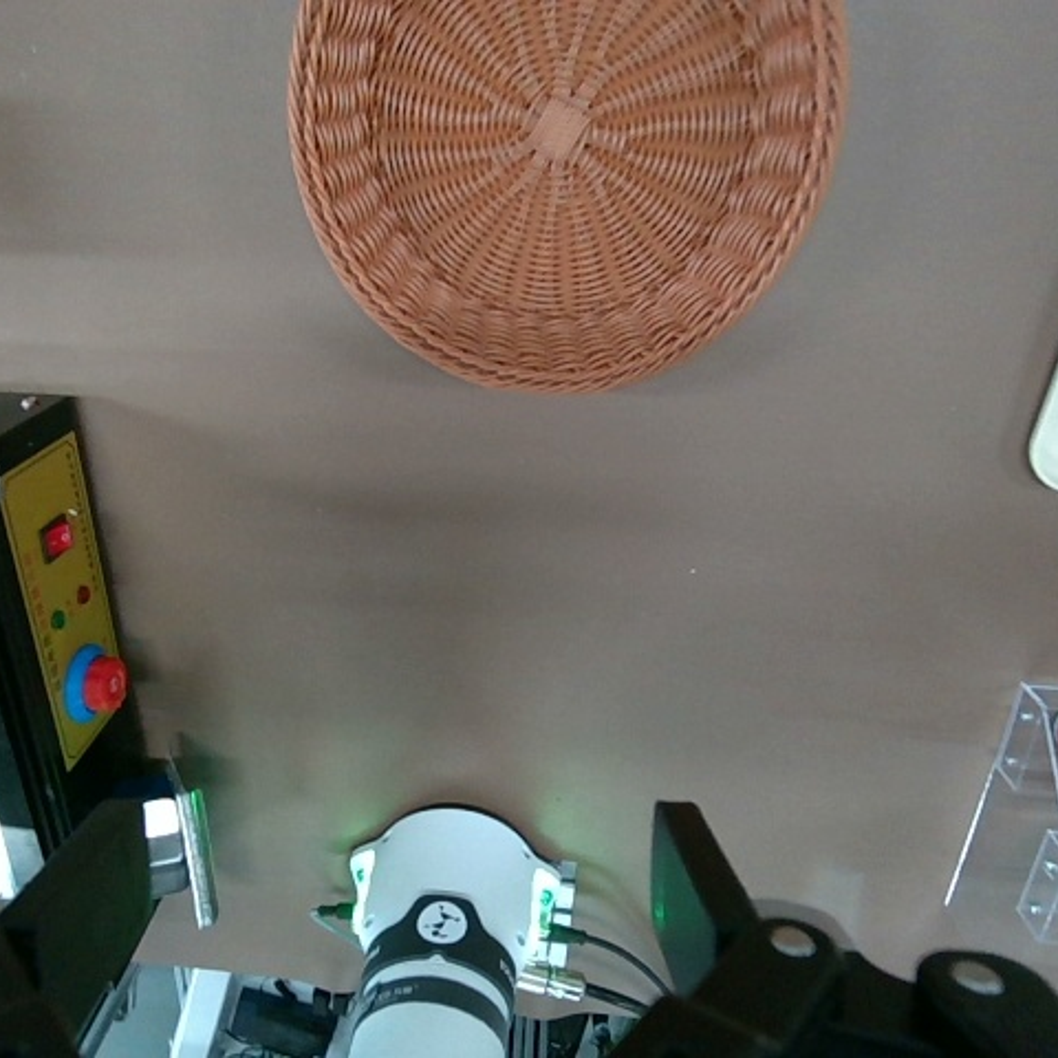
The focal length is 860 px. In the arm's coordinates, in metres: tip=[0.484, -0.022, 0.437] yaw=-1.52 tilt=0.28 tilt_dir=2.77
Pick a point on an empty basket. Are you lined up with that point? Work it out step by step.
Empty basket: pixel (565, 177)
Spot straight below the gripper: (522, 358)
Offset right in the image ≈ 0.021 m
Offset up in the image ≈ 0.102 m
Image right, in the arm's axes = (cos(yaw), sin(yaw)) = (cos(-1.52), sin(-1.52)) = (0.051, -0.999)
Image up, in the arm's axes = (-sin(yaw), cos(yaw)) = (0.999, 0.051)
Move = offset right × image right + offset up × image up = 0.021 × (0.051, -0.999) + 0.102 × (0.999, 0.051) = (0.103, -0.016) m
New position = tip + move = (0.484, -0.022) + (0.103, -0.016) = (0.587, -0.038) m
Distance to move = √(0.103² + (-0.016)²) = 0.104 m
Lined up (within 0.02 m)? 0.104 ≥ 0.02, so no
